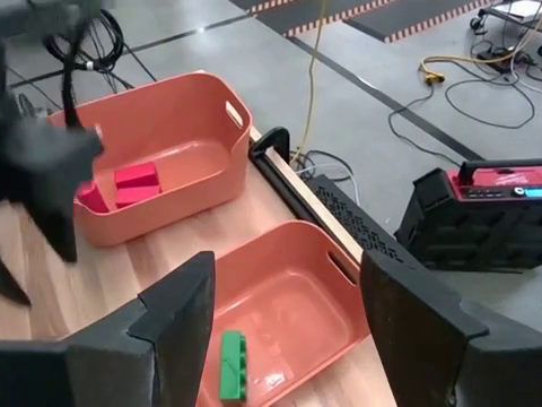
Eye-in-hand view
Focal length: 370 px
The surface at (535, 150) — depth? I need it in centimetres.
approx. 185.0 centimetres
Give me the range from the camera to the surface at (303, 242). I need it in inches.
approx. 16.8 inches
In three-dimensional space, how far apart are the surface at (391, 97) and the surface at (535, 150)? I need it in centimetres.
approx. 75.8 centimetres
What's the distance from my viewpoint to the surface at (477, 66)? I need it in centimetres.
approx. 237.9 centimetres
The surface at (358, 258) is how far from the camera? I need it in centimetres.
approx. 45.4 centimetres
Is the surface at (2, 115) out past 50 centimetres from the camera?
nope
